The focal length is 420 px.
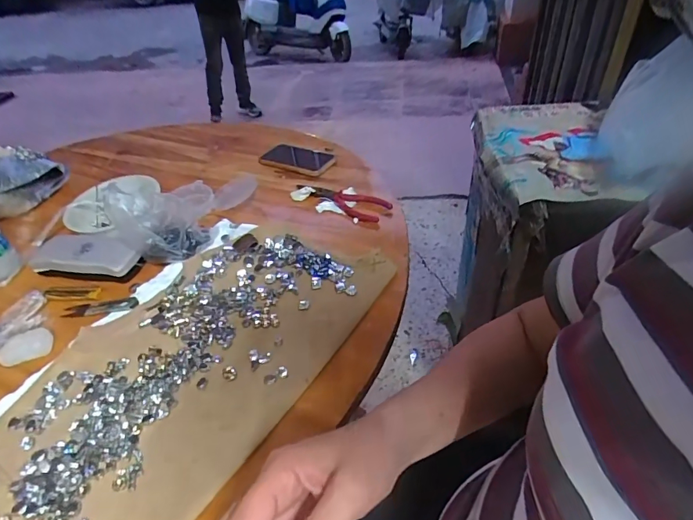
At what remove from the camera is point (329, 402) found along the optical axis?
0.423m

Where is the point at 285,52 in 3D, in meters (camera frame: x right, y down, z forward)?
(-0.326, -1.104, 2.258)

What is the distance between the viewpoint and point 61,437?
408 mm

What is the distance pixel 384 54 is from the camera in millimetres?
2067

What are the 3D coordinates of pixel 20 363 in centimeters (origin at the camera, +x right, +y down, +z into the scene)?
(-36.9, 11.6, 47.9)

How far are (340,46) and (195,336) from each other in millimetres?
2072

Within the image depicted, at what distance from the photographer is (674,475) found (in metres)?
0.169

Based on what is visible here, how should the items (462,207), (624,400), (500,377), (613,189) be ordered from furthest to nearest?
(462,207) → (613,189) → (500,377) → (624,400)

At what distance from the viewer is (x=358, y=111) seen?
101.44 inches

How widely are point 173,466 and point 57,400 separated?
6.10 inches

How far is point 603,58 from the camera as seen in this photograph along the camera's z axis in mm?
911

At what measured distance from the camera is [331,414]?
0.417 metres

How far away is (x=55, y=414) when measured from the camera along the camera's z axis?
1.398 feet

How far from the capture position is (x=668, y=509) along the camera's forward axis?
0.545 feet

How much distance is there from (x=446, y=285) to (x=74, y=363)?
1281 mm

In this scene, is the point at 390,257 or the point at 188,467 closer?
the point at 188,467

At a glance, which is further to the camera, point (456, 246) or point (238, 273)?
point (456, 246)

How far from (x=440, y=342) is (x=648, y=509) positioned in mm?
1195

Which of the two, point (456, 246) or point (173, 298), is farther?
point (456, 246)

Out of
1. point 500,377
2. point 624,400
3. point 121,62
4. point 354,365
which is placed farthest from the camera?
point 121,62

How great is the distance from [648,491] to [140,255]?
589 mm

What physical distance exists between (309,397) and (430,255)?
51.42 inches

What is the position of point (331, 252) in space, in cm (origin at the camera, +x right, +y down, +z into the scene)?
(-2.1, -1.1, 57.7)
